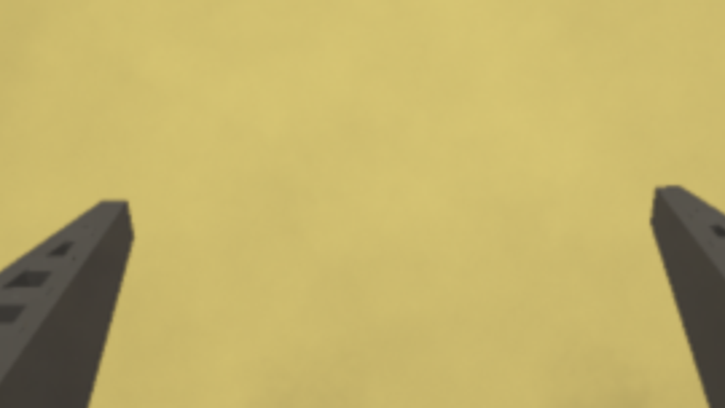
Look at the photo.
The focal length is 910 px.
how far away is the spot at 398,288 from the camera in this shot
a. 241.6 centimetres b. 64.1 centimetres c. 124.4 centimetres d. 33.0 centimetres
d
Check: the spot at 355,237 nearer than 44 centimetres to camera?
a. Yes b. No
a
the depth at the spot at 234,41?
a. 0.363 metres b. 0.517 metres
a
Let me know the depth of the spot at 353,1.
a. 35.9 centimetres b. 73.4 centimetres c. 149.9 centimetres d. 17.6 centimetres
a
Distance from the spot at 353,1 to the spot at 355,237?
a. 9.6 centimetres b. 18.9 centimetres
a
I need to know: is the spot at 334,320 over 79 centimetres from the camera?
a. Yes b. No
b
